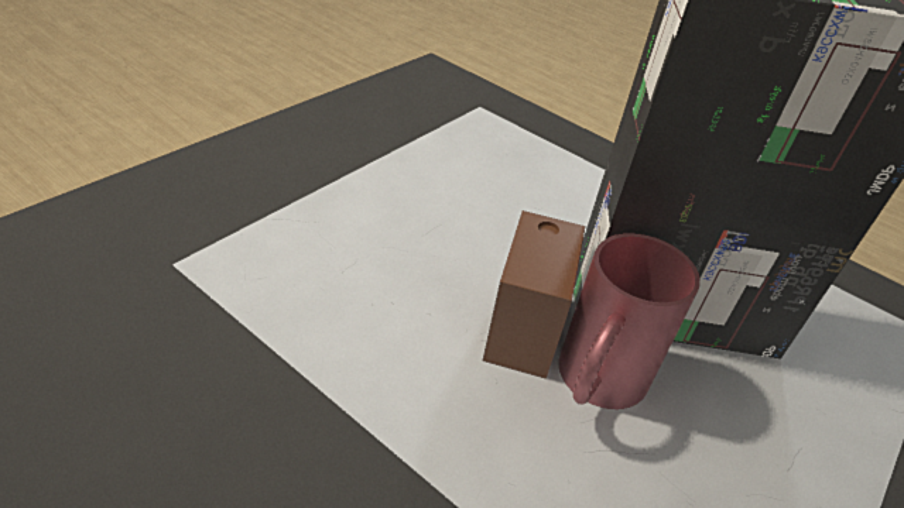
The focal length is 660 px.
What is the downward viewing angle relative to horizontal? Approximately 41°
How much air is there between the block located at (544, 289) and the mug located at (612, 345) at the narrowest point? Approximately 0.6 centimeters
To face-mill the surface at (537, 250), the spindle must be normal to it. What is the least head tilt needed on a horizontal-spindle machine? Approximately 90°
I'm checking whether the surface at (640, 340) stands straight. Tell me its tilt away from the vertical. Approximately 0°
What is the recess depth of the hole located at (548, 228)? Approximately 0.3 centimeters
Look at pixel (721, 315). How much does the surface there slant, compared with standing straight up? Approximately 0°
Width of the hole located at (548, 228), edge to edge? Approximately 1.5 centimeters
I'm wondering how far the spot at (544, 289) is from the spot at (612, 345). Approximately 5.4 centimeters
